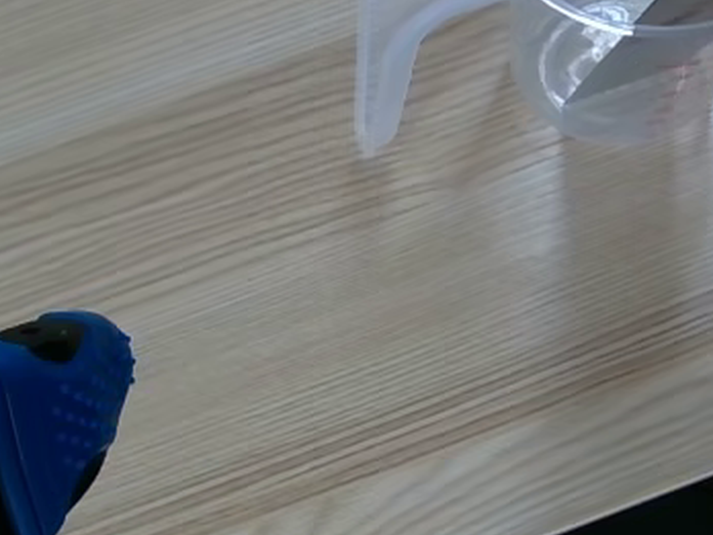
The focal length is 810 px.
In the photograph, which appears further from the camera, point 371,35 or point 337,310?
point 337,310

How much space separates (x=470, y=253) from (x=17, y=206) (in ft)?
0.577

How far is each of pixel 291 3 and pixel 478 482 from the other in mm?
205

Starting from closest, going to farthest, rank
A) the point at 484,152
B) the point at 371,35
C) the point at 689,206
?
the point at 371,35 → the point at 689,206 → the point at 484,152

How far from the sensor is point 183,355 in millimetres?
283

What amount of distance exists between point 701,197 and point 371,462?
144mm

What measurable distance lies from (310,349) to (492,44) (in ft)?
0.449

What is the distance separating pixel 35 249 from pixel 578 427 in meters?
0.208

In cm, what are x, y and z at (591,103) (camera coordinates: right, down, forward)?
(8.0, -5.6, 27.5)

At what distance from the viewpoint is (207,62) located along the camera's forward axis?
12.98 inches

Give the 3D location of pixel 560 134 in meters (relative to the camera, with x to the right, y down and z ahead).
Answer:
(0.074, -0.048, 0.292)

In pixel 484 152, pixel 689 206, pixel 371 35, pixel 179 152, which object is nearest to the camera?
pixel 371 35

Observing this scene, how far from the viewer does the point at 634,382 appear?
25.4 cm

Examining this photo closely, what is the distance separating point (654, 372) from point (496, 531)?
0.072 meters

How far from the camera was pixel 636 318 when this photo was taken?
0.860 ft

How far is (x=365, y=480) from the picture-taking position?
0.841ft

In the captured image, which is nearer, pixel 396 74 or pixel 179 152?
pixel 396 74

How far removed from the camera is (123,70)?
33.5 centimetres

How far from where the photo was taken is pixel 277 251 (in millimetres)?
293

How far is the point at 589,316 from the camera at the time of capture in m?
0.265

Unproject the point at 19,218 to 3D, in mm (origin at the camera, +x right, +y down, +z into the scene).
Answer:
(-130, -19, 316)

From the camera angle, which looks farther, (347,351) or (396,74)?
(347,351)

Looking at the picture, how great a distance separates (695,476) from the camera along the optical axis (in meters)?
0.241
